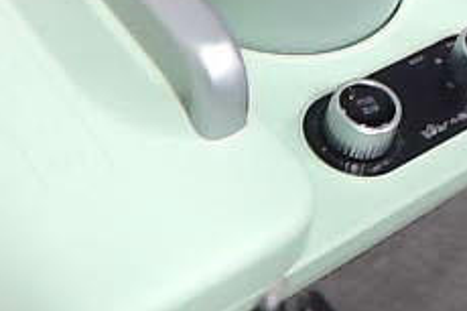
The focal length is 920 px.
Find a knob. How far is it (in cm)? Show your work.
Position in the image: (364, 112)
Opposite edges: (363, 80), (363, 159)
Size in the image = 159 - 80 = 79 px
Real size ≈ 3.6 cm
Depth = focal length · real size / size in the image = 920 · 3.6 / 79 = 41.9 cm
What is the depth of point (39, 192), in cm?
34.1
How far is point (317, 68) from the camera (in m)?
0.451
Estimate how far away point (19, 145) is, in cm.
35.1
